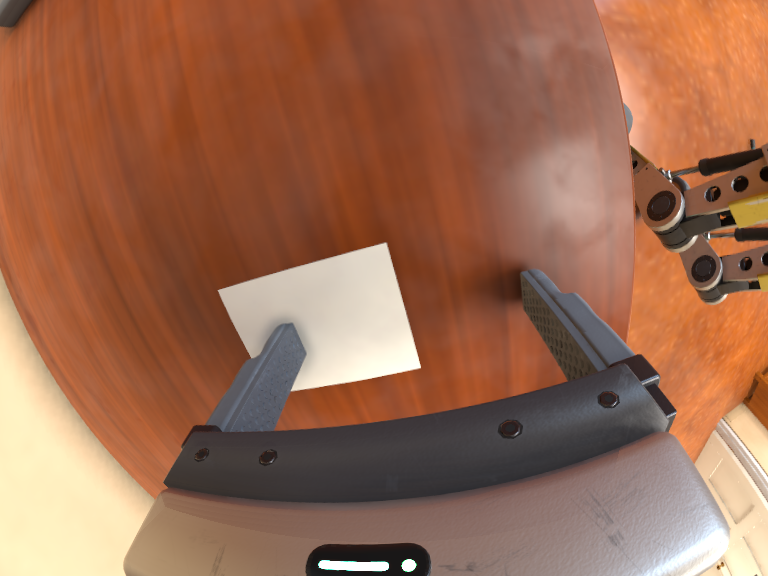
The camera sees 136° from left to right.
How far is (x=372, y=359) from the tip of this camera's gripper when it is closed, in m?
0.03

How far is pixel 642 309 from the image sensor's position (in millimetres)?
1012

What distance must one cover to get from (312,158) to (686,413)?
2.42 meters

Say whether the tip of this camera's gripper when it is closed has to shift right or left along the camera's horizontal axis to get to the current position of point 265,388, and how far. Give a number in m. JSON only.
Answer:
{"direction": "left", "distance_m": 0.058}

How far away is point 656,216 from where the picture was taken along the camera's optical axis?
1.445ft

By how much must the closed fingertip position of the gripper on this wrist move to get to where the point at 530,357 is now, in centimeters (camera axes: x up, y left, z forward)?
(-2.5, -7.0, 1.3)

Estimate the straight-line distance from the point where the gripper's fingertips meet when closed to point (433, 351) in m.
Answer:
0.03

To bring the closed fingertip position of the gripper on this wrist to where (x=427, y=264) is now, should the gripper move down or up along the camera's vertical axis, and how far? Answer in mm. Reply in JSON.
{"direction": "up", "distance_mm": 24}

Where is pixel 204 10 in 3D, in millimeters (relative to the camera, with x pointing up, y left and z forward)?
(130, 84, 95)

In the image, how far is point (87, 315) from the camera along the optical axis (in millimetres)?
164

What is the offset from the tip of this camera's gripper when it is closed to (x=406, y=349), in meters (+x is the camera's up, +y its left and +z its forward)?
(-0.018, -0.001, 0.011)

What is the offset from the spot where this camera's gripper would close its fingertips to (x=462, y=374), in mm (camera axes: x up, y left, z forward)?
(-34, -32, 18)

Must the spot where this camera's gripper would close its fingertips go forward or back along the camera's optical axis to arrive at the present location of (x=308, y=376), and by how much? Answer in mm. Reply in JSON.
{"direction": "forward", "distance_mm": 20}

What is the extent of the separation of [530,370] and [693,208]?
53.6 cm

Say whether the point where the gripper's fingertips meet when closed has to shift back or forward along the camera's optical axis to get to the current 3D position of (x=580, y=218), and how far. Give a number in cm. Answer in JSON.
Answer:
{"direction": "back", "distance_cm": 1.9}

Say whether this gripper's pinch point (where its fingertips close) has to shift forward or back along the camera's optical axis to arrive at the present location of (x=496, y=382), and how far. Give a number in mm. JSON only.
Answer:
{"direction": "forward", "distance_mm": 20}

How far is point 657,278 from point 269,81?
140.7 centimetres

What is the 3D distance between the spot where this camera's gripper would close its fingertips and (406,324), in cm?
0.7

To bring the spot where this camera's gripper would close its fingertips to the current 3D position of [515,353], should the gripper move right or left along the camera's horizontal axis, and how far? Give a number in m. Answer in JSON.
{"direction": "right", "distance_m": 0.060}

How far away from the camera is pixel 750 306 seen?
0.99 metres
